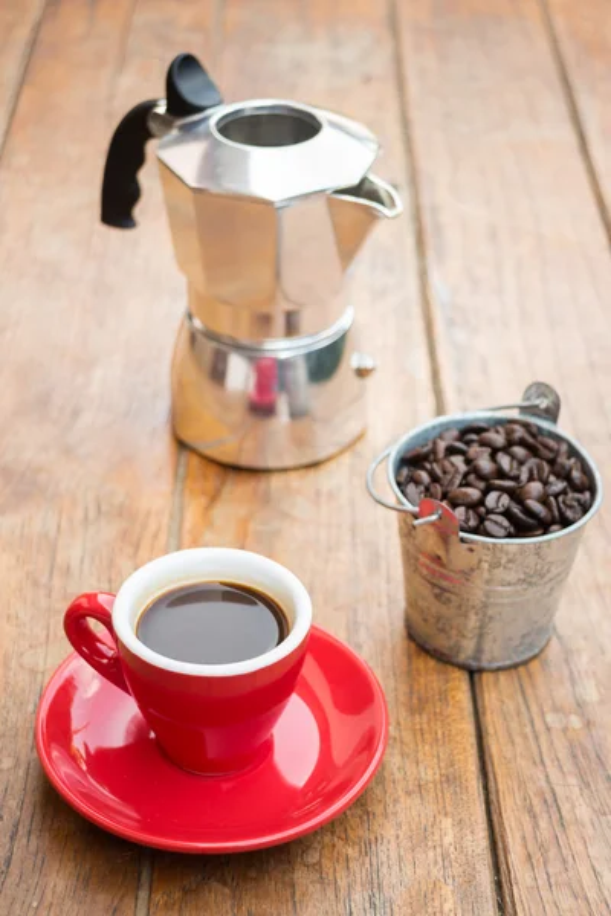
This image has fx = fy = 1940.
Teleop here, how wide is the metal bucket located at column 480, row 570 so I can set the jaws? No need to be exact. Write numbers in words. seven centimetres
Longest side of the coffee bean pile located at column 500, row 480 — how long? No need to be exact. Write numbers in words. seven centimetres
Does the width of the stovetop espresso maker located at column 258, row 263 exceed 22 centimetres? no
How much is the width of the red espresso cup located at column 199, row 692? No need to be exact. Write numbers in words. seven centimetres
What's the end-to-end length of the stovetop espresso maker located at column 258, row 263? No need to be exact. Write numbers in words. seventeen centimetres
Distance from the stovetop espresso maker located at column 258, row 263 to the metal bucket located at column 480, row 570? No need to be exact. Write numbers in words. sixteen centimetres
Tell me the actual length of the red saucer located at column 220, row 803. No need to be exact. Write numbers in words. eleven centimetres
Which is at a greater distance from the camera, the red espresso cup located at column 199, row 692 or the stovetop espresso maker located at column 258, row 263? the stovetop espresso maker
